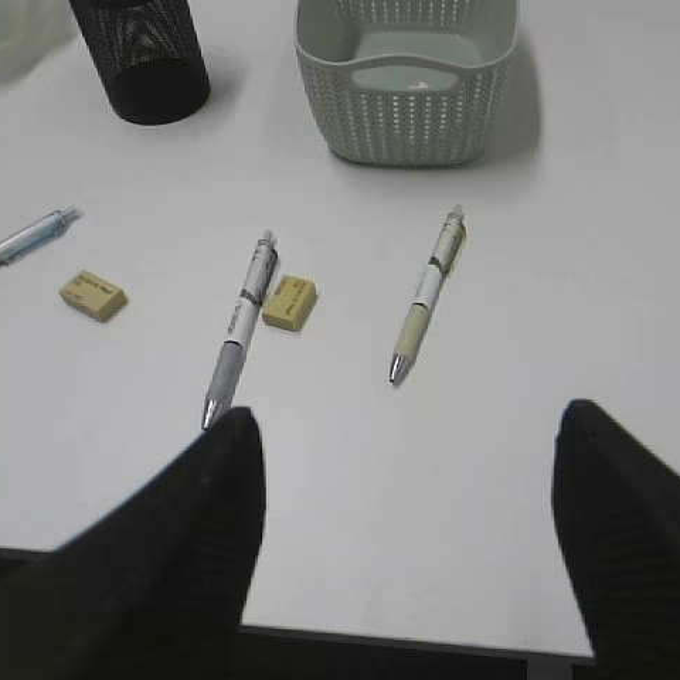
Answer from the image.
If one sentence says the eraser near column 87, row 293 is not left of centre and another says the eraser is not right of centre, which sentence is correct, the second or the first?
the second
Judged from the camera's view, is the sentence 'the eraser is not on the gripper's right' false or true?
true
